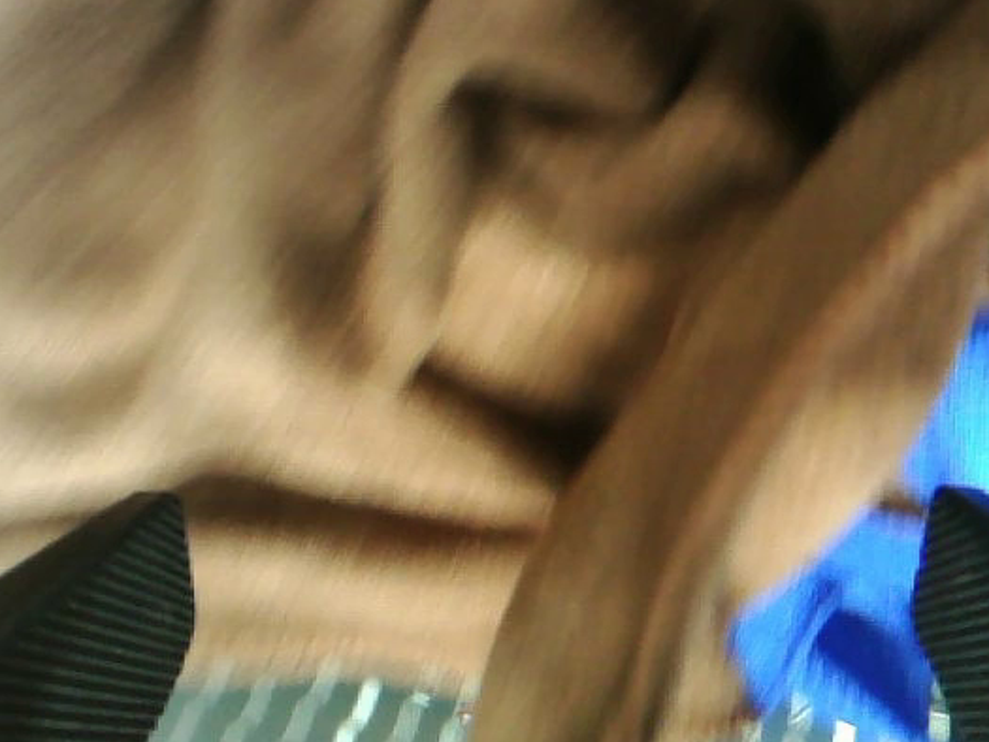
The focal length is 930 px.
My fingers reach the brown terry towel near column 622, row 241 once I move 1.2 centimetres to the right, 2.9 centimetres up and 4.5 centimetres forward.
